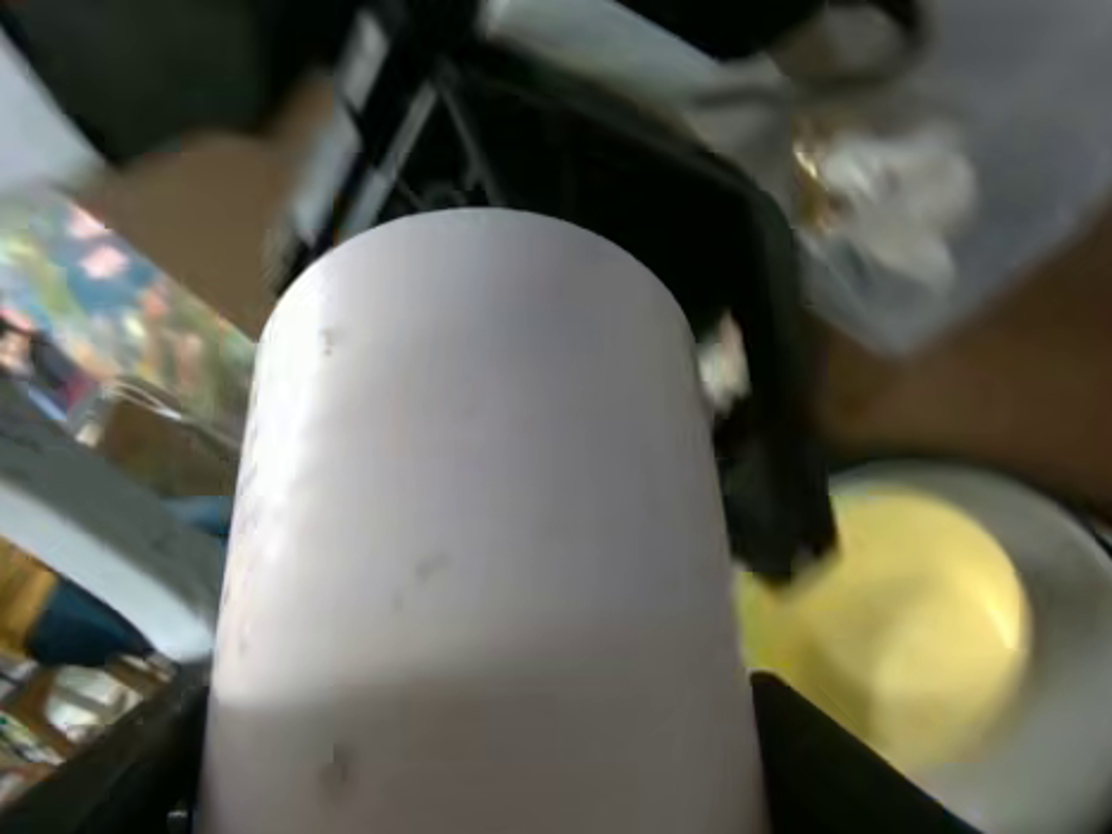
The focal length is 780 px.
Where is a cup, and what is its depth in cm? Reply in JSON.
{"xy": [486, 549], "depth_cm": 7.5}
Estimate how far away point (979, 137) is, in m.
0.506
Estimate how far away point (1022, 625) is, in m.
0.292
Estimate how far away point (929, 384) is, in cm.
42.5
